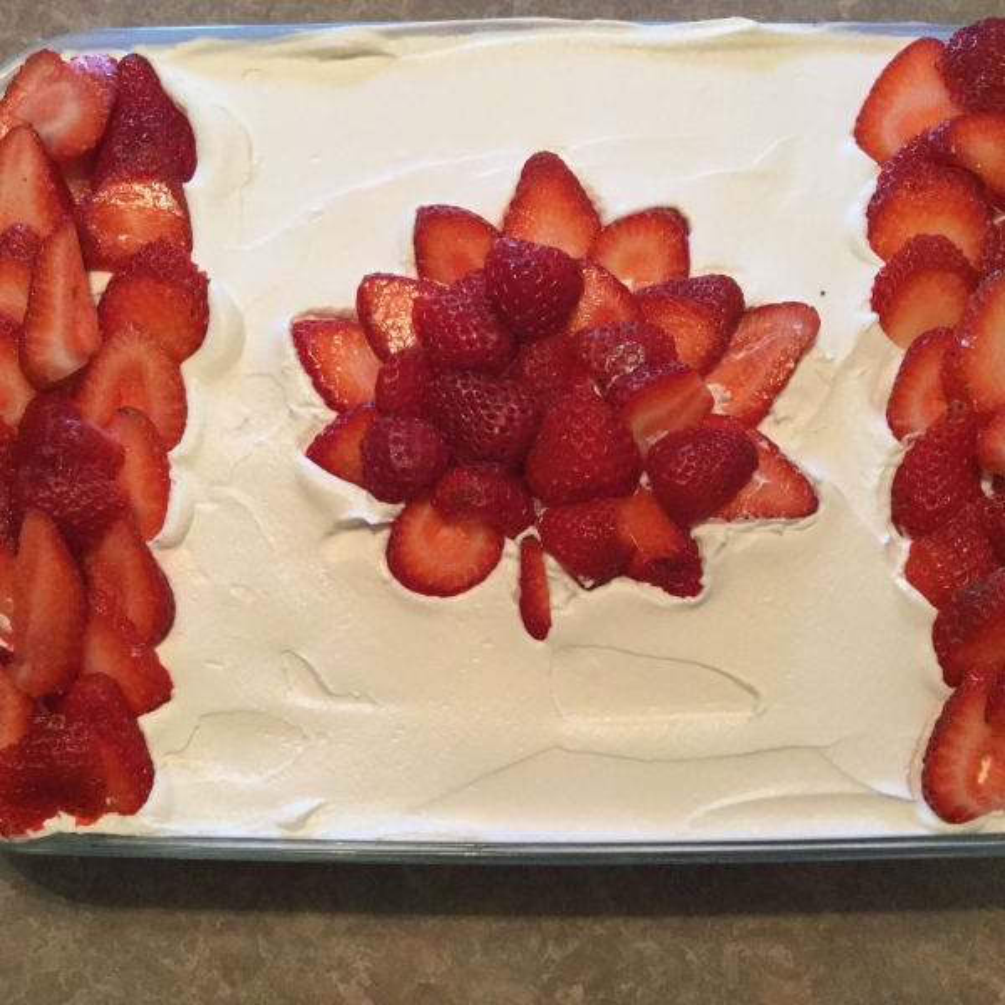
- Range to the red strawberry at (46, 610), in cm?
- roughly 44.2 cm
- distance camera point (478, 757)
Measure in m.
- roughly 0.455 m
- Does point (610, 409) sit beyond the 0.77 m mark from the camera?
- no
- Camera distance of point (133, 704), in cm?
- roughly 45.4 cm
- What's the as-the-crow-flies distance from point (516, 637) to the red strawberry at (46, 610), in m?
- roughly 0.131 m
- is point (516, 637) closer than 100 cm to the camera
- yes
